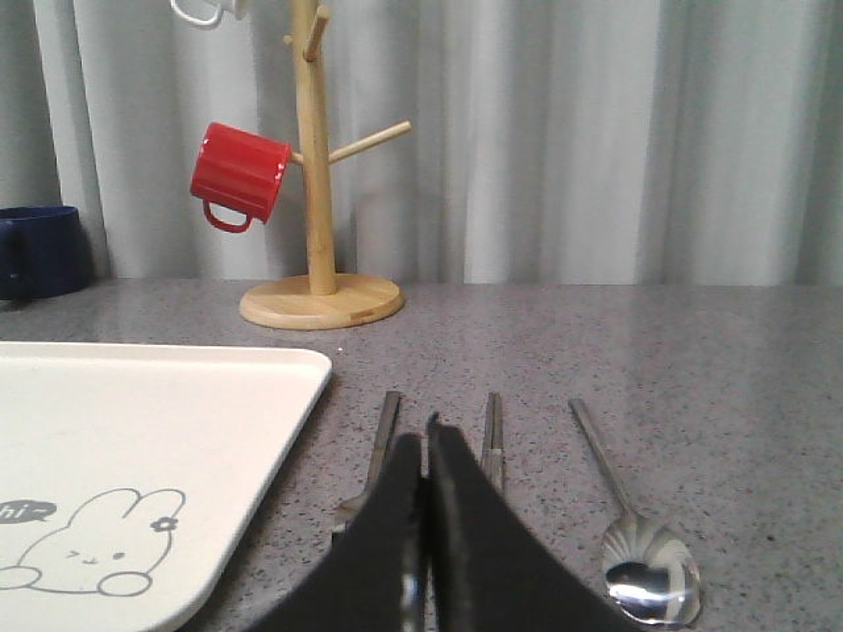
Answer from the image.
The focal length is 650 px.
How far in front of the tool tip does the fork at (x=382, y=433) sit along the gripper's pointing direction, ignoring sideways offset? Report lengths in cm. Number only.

22.1

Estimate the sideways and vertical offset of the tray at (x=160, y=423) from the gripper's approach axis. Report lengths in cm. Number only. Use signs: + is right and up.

-15.6, -13.1

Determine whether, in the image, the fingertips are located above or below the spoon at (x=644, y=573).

above

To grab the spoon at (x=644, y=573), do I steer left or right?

right

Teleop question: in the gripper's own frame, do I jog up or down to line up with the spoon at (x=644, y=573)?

down

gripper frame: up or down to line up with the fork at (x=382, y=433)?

down

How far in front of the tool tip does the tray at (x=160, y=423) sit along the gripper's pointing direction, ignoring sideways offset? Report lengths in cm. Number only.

23.4

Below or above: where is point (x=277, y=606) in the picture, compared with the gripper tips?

below

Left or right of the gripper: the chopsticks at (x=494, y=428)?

right

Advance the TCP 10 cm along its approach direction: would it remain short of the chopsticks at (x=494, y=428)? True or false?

true

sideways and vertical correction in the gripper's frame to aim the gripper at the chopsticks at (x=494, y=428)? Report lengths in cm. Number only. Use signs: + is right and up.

4.0, -13.0

